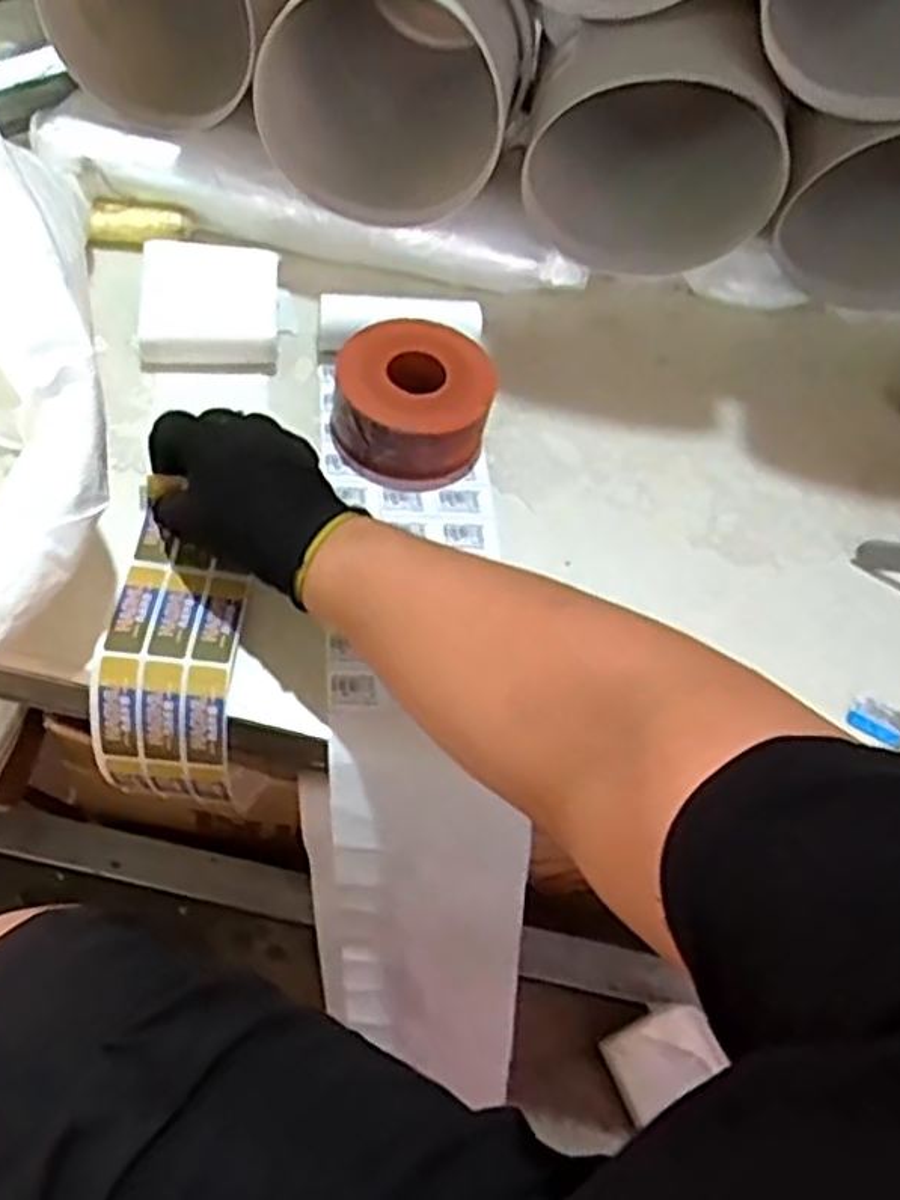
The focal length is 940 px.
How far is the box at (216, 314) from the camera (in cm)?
65.7
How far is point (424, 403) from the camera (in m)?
0.588
